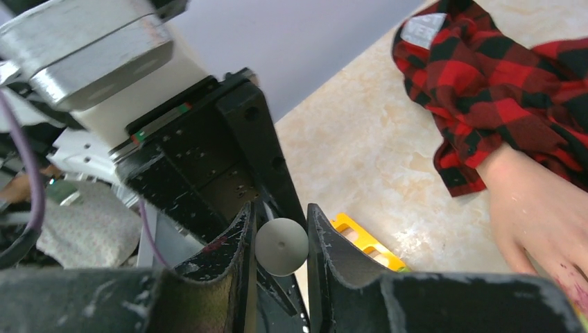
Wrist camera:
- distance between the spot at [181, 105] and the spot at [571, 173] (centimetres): 34.4
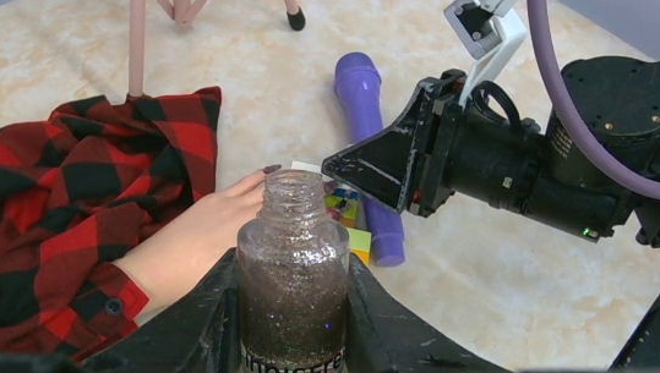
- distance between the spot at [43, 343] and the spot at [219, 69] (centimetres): 34.7
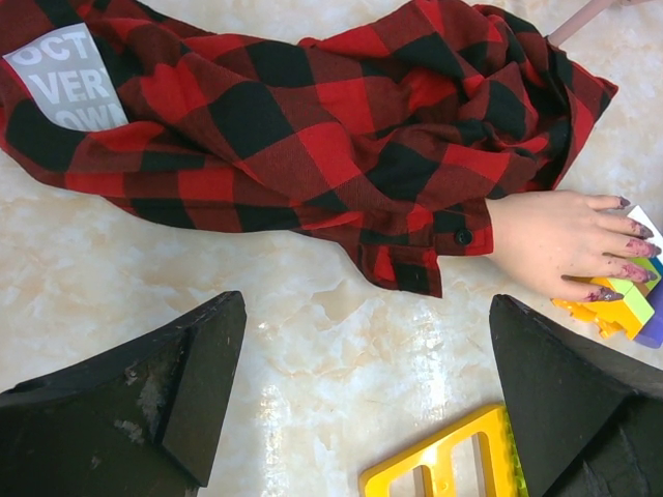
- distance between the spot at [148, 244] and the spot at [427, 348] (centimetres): 22.8
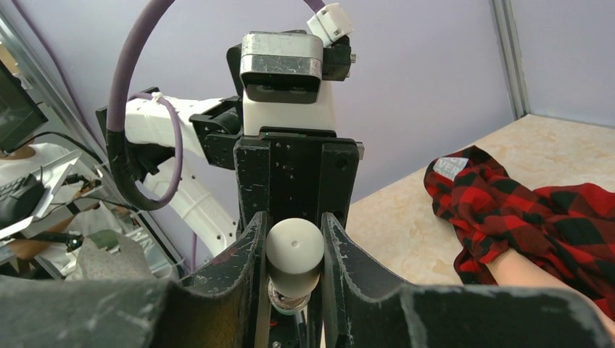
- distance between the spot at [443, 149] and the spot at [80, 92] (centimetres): 90.9
